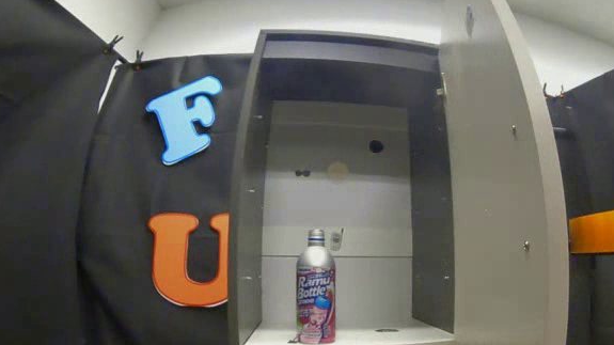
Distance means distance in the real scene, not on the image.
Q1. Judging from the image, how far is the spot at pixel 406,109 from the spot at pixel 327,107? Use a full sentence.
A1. The spot at pixel 406,109 and the spot at pixel 327,107 sit about 8.0 in from each other.

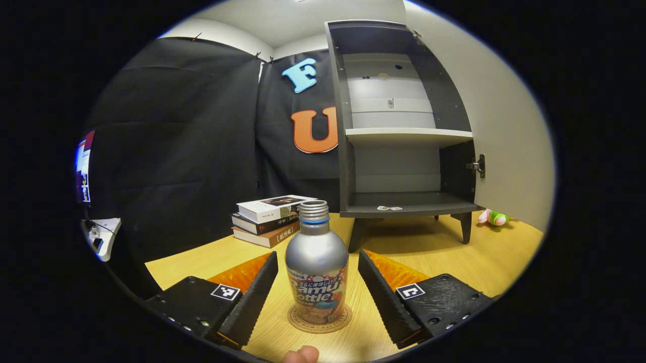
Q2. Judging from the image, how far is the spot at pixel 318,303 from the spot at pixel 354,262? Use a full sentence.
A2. The spot at pixel 318,303 and the spot at pixel 354,262 sit about 9.7 in from each other.

